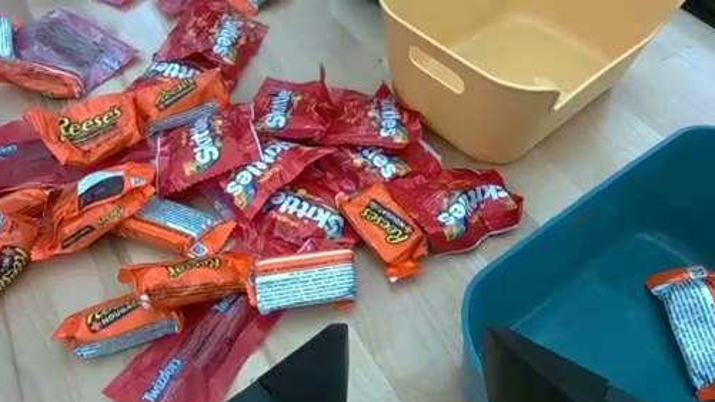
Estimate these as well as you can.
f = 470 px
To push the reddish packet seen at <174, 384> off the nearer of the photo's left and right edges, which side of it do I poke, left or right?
Right.

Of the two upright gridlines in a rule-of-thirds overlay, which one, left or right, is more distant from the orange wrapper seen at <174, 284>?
Right.

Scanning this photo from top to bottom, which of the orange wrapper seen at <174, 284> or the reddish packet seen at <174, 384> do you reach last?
The reddish packet.

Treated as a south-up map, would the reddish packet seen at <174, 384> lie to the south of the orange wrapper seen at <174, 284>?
No.

